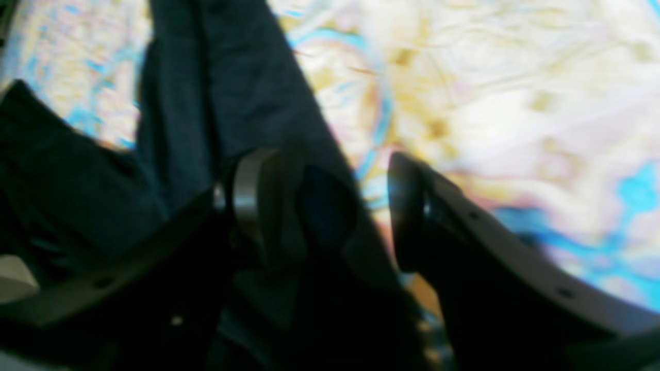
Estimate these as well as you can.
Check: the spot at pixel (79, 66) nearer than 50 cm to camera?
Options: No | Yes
Yes
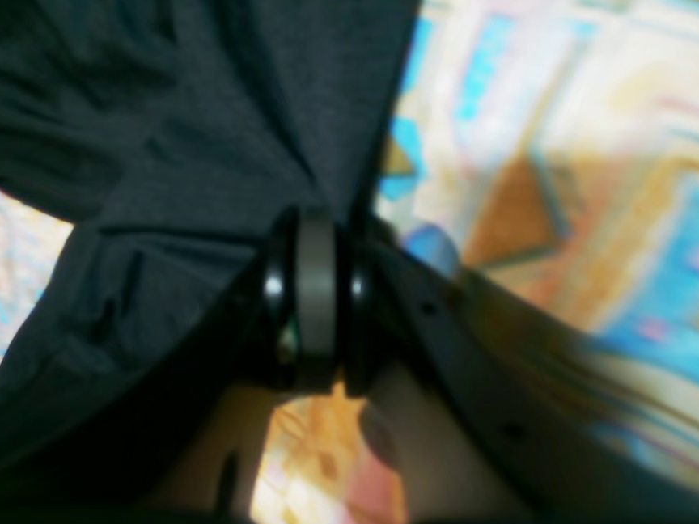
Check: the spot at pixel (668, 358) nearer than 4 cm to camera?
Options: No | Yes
No
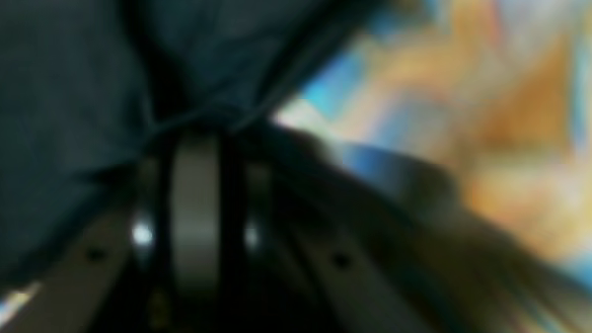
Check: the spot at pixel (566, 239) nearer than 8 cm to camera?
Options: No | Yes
No
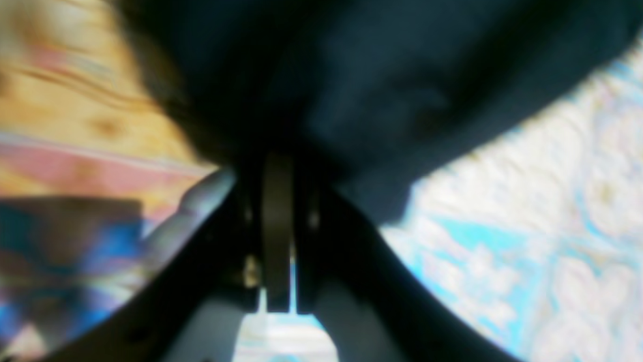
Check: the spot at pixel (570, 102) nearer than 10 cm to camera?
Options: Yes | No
No
